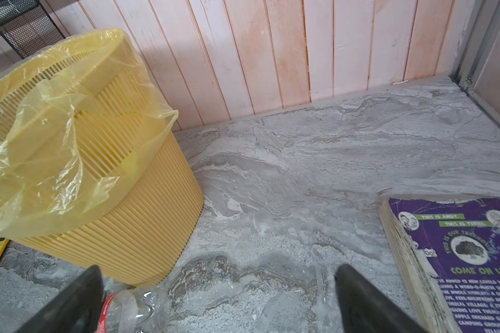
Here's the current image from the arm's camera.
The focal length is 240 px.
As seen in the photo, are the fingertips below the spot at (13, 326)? no
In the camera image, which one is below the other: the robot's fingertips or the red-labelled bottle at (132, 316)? the red-labelled bottle at (132, 316)
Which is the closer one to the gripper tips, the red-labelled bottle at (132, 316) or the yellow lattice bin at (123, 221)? the yellow lattice bin
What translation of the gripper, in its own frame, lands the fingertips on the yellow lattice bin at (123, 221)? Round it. 0.11 m to the left, 0.12 m down and 0.16 m forward
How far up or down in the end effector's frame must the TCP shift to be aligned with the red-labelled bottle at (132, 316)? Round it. 0.23 m down
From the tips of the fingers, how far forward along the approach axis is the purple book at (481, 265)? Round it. around 0.10 m
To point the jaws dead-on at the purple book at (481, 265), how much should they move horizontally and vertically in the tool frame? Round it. 0.28 m to the right and 0.13 m down
